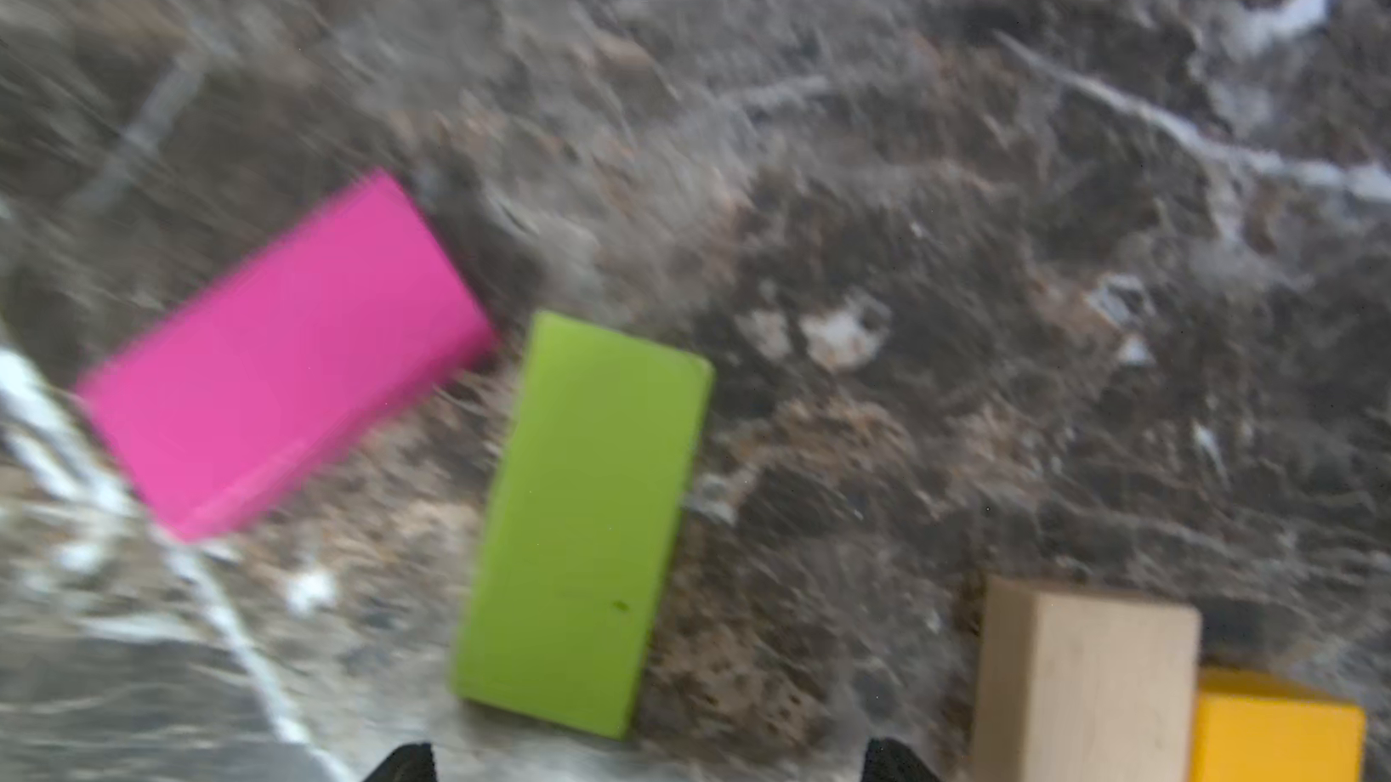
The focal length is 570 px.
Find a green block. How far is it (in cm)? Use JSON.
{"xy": [588, 487], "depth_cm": 9.4}
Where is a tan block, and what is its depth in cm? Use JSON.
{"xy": [1087, 678], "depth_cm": 9.8}
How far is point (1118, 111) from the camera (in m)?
0.113
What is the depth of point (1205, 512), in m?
0.113
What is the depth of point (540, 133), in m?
0.109
